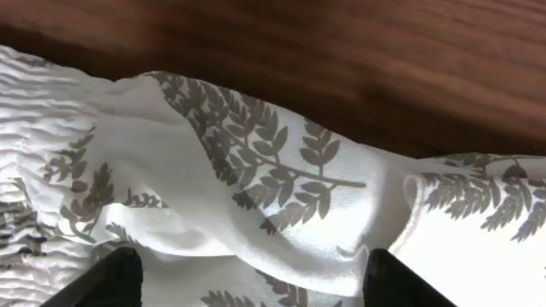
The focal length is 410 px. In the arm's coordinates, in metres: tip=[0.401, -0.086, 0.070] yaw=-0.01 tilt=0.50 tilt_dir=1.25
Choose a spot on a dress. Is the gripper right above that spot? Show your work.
Dress: at (276, 174)
Going straight down, the gripper lands at: (220, 221)
Offset right in the picture ≈ 0.021 m
Offset up in the picture ≈ 0.015 m
Picture right, in the arm's axes = (cos(yaw), sin(yaw)) = (cos(-0.01), sin(-0.01)) = (1.000, -0.010)
Picture up, in the arm's axes = (-sin(yaw), cos(yaw)) = (0.010, 1.000)
Move = offset right × picture right + offset up × picture up = 0.021 × (1.000, -0.010) + 0.015 × (0.010, 1.000) = (0.021, 0.015) m
Goal = tip + move = (0.401, -0.086) + (0.021, 0.015) = (0.422, -0.071) m
Length of the move = √(0.021² + 0.015²) = 0.026 m
Lined up (within 0.02 m)? 0.026 ≥ 0.02, so no
